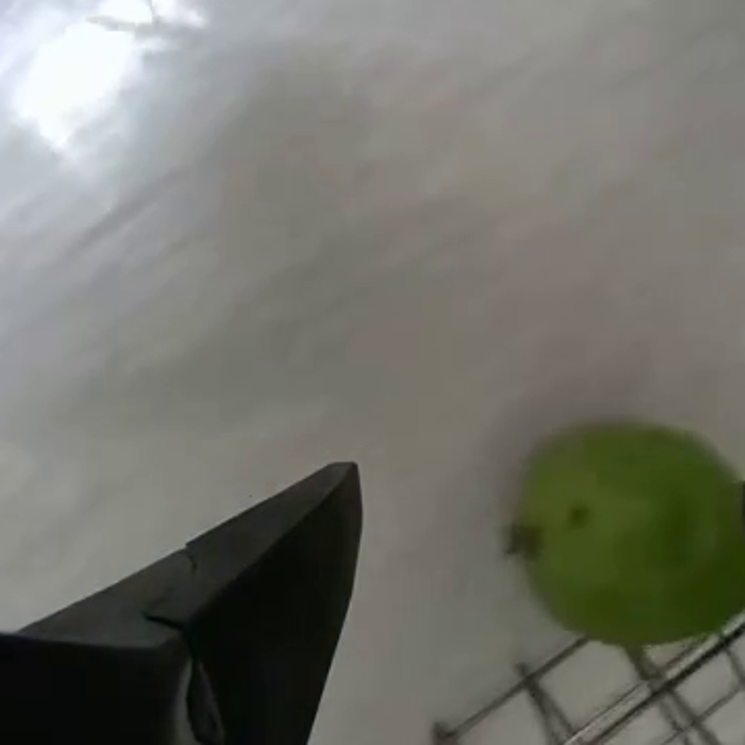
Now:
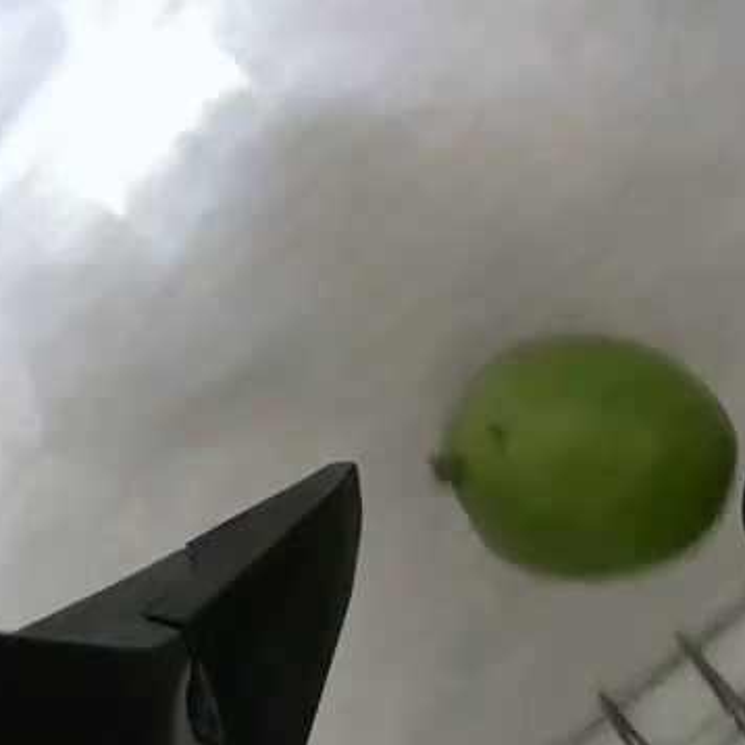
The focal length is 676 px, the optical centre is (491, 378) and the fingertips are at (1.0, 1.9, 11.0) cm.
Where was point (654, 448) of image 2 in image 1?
[716, 534]
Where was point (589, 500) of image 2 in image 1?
[652, 577]
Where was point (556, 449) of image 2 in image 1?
[626, 530]
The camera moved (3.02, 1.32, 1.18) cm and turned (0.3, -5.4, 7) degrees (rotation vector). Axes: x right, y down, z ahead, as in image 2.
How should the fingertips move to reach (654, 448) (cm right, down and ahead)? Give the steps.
Same point in image 1: (716, 534)
Lens distortion: small
Without the rotation = (716, 534) rotated by (-0.3, 5.4, -7) degrees = (808, 510)
Parallax in x = 808 - 654 = 154 px
Pixels from centre = 808 - 491 = 317 px
Depth = (focal length * move right - pixels from centre * move ahead) / parallax = (676 * 3.02 - 317 * 1.18) / 154 = (2041.52 - 374.06) / 154 = 1667.46 / 154 = 10.8 cm
Right of the camera = (x - centre x) * depth / focal length = (654 - 491) * 10.8 / 676 = 2.6 cm
Down from the camera = (y - centre y) * depth / focal length = (448 - 378) * 10.8 / 676 = 1.1 cm
From the fingertips = (right, down, depth) - fingertips = (2.6, 1.1, 10.8) - (1.0, 1.9, 11.0) = (1.6, -0.8, -0.2) cm
Is that point where the fingertips would close? yes
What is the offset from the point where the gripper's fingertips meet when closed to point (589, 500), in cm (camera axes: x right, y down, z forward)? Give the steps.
Same point in image 1: (652, 577)
Lens distortion: small
Without the rotation = (652, 577) rotated by (-0.3, 5.4, -7) degrees = (746, 561)
Parallax in x = 746 - 589 = 157 px
Pixels from centre = 746 - 491 = 255 px
Depth = (focal length * move right - pixels from centre * move ahead) / parallax = (676 * 3.02 - 255 * 1.18) / 157 = (2041.52 - 300.9) / 157 = 1740.62 / 157 = 11.1 cm
Right of the camera = (x - centre x) * depth / focal length = (589 - 491) * 11.1 / 676 = 1.6 cm
Down from the camera = (y - centre y) * depth / focal length = (500 - 378) * 11.1 / 676 = 2.0 cm
From the fingertips = (right, down, depth) - fingertips = (1.6, 2.0, 11.1) - (1.0, 1.9, 11.0) = (0.6, 0.1, 0.1) cm
Is that point where the fingertips would close? yes
